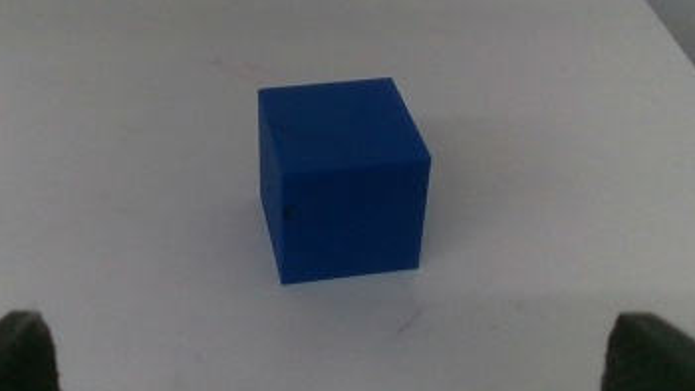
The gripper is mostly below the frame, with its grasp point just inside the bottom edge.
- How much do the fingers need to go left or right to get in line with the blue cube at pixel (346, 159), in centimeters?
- The left/right gap between the gripper fingers and the blue cube at pixel (346, 159) measures 1.4 cm right.
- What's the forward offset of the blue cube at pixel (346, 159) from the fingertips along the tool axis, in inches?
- The approach depth from the fingertips to the blue cube at pixel (346, 159) is about 6.6 in.
